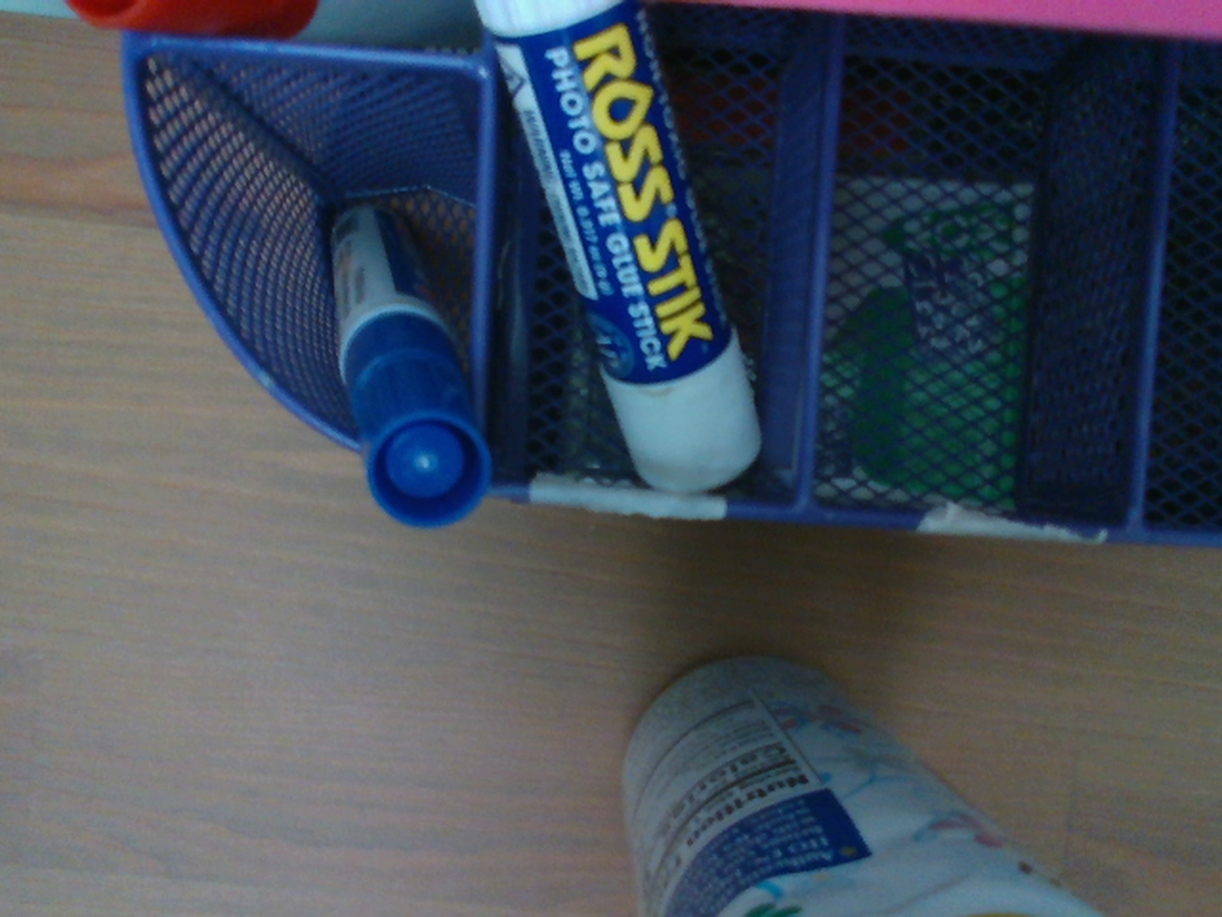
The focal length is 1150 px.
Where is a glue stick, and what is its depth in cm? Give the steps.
Location: (579, 58)
Edge pixels: (567, 254), (696, 210)
Size in the image = sqrt((696 - 567)^2 + (254 - 210)^2) = 136 px
Actual size: about 1.8 cm
Distance from the camera = focal length * actual size / size in the image = 1150 * 1.8 / 136 = 15.2 cm
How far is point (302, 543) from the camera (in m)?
0.255
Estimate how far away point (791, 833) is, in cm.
15.4
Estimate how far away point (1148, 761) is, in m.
0.263
